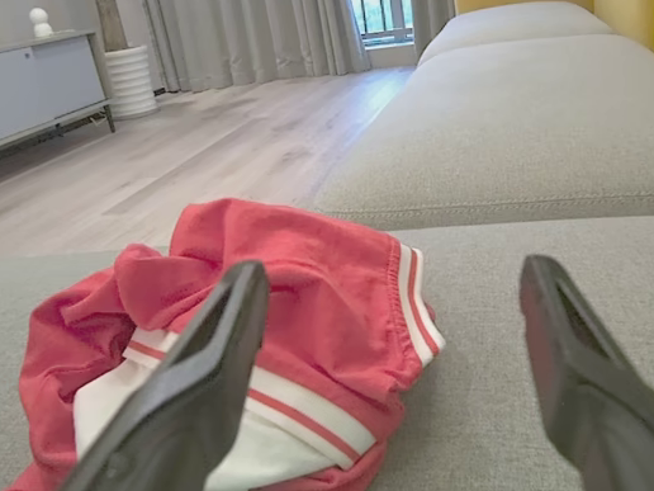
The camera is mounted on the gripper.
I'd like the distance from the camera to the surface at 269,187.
77.8 in.

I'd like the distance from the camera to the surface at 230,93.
149.2 in.

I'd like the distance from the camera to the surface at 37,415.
10.3 in.

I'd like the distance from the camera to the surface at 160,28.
160.8 in.

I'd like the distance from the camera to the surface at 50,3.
129.8 in.

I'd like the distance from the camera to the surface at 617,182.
24.5 in.

